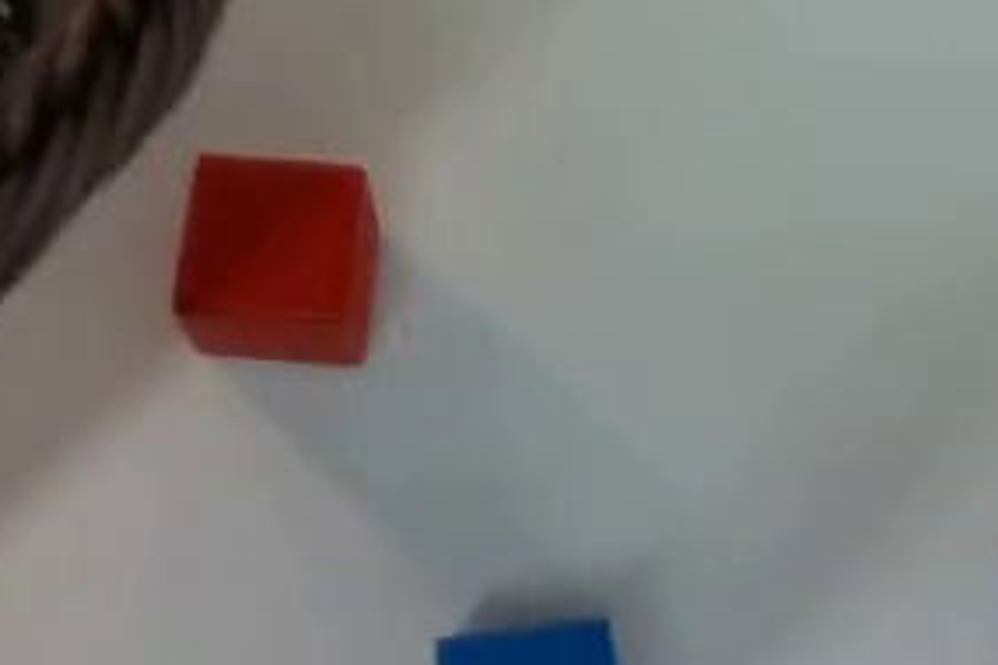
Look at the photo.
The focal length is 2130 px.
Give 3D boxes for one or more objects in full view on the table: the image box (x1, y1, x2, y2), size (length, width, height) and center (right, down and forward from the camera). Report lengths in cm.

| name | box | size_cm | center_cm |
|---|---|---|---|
| red cube | [175, 154, 378, 364] | [3.2, 3.2, 2.8] | [-3.7, -1.0, 38.1] |

